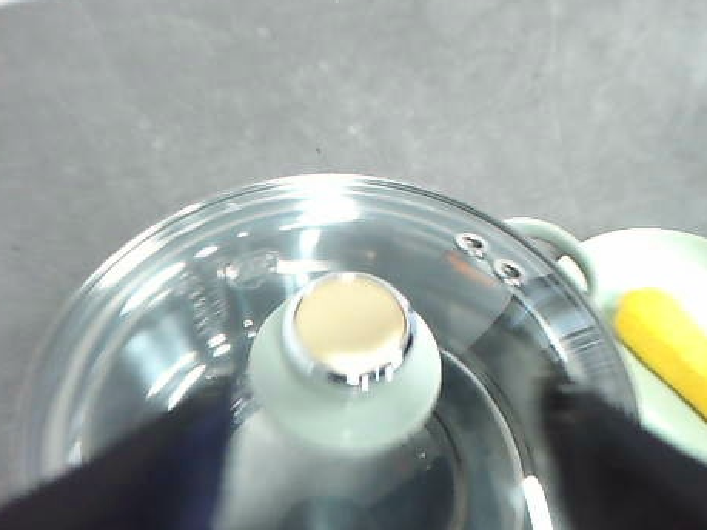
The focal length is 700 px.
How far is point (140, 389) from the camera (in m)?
0.315
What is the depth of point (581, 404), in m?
0.112
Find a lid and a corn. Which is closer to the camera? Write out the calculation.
Lid: at (382, 330), depth ~ 23.3 cm
Corn: at (652, 325), depth ~ 43.5 cm
Compare the depths: 23.3 < 43.5
Answer: lid
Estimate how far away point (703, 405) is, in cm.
42.3
